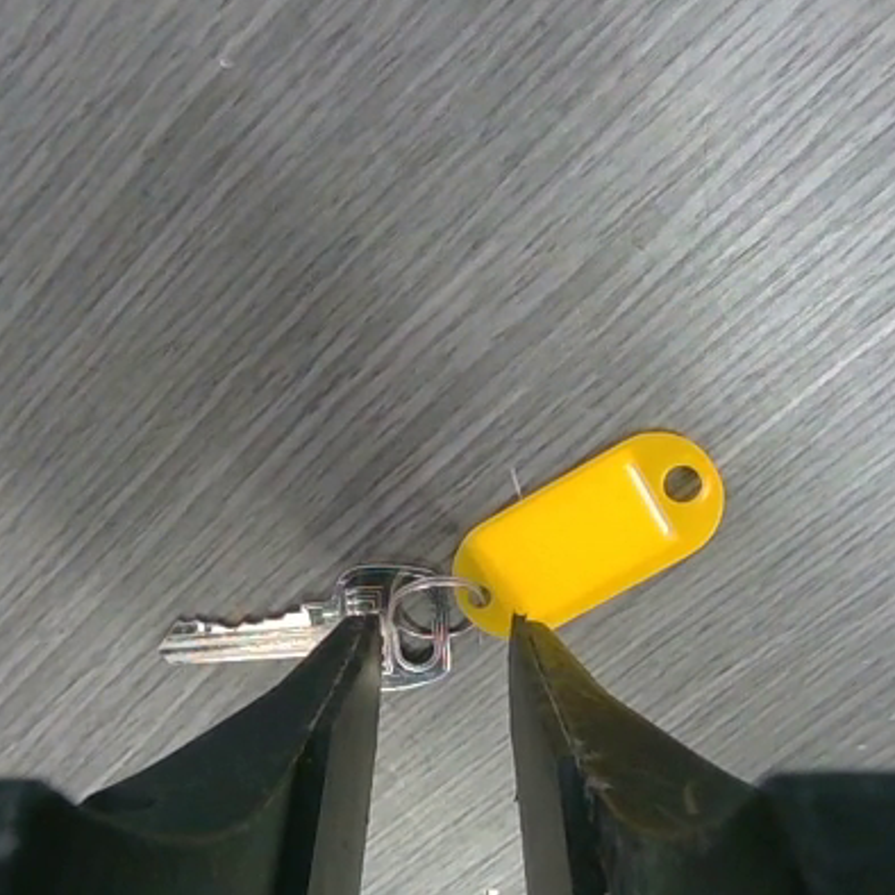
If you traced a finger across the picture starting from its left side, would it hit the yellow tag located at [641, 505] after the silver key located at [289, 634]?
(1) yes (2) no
1
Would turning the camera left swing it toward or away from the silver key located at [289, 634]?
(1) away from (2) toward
2
